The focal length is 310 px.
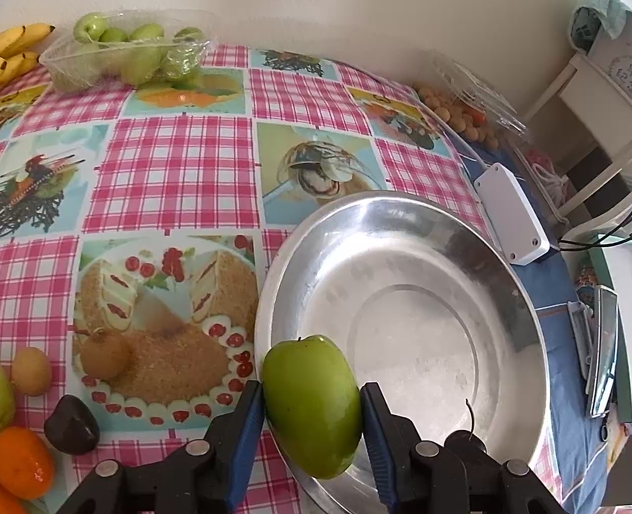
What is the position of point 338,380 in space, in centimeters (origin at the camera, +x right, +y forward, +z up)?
(0.8, 9.8, -4.1)

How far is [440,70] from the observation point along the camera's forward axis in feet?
1.191

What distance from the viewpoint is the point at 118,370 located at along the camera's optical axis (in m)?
0.120

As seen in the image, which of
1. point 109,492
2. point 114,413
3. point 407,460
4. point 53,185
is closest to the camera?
point 109,492

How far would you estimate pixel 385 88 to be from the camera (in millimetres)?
401

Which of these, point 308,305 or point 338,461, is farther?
point 308,305

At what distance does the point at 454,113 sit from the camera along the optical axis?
0.408 metres

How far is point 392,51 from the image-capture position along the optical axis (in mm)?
398

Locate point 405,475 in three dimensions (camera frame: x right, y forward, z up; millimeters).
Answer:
(23, 61, -54)

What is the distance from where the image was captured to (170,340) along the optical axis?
15.0 centimetres

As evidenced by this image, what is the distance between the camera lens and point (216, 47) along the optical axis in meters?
0.335

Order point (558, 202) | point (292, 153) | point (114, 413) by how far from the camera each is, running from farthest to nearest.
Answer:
point (558, 202) > point (292, 153) > point (114, 413)

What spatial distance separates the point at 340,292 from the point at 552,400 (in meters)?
0.255

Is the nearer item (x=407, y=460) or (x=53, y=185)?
(x=407, y=460)

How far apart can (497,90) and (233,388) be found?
0.562 metres

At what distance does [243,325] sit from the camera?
0.169 metres

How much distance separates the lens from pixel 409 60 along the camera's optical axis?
1.349 ft

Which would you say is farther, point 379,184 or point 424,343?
point 379,184

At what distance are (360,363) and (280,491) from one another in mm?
90

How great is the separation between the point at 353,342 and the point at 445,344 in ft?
0.253

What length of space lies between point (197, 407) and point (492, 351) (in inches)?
8.92

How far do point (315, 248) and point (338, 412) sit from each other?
0.108 m

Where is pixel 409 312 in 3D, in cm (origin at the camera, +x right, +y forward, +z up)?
(6.7, 21.2, -3.8)
